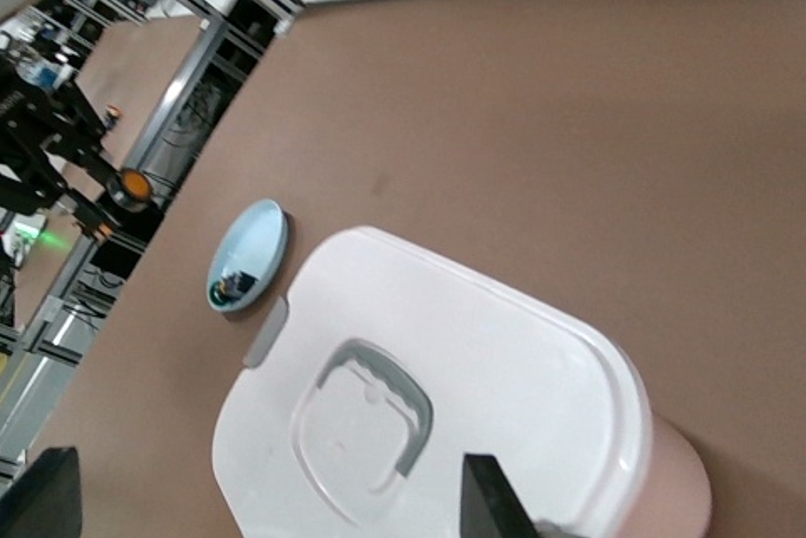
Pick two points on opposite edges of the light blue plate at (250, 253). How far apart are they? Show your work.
Physical size: about 18.1 cm
Edges: (222, 310), (276, 202)
Size in pixels = sqrt((276 - 222)^2 + (310 - 202)^2) = 121 px
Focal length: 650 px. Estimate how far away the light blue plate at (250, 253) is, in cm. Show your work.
Depth = focal length * physical size / size in pixels = 650 * 18.1 / 121 = 97.2 cm
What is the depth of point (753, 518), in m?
0.36
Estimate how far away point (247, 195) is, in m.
1.13
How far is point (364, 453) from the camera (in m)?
0.40
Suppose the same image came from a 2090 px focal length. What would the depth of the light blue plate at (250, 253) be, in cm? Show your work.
Depth = focal length * physical size / size in pixels = 2090 * 18.1 / 121 = 312.6 cm
